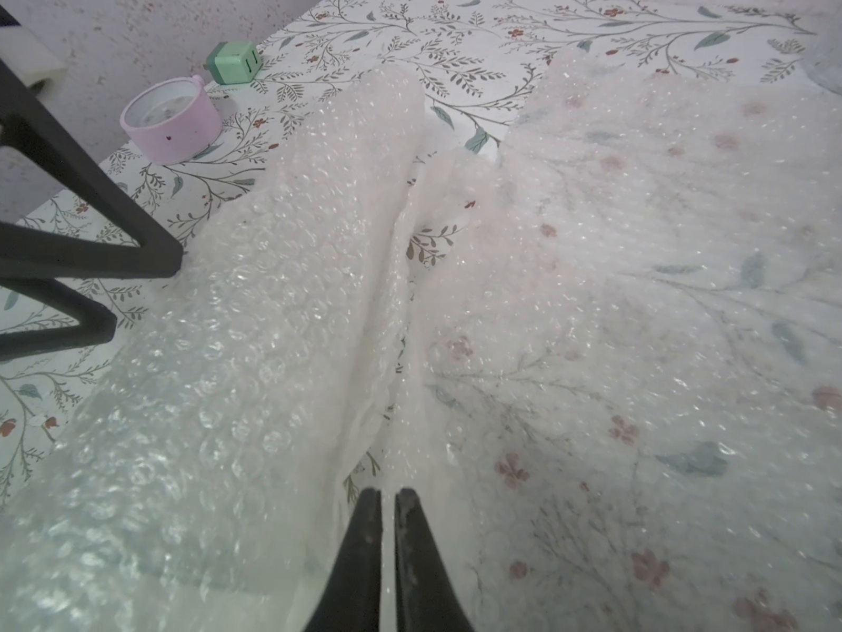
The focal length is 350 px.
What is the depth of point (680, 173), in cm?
23.5
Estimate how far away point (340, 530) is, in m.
0.155
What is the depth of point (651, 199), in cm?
22.8
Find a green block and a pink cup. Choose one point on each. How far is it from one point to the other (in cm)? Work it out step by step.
Green block: pixel (232, 62), depth ~ 39.0 cm
Pink cup: pixel (172, 124), depth ~ 32.3 cm
Offset across the image ~ 10.0 cm
Depth offset = 39.0 - 32.3 = 6.7 cm
Distance = sqrt(offset across the image**2 + depth offset**2) = sqrt(10.0**2 + 6.7**2) = 12.0 cm
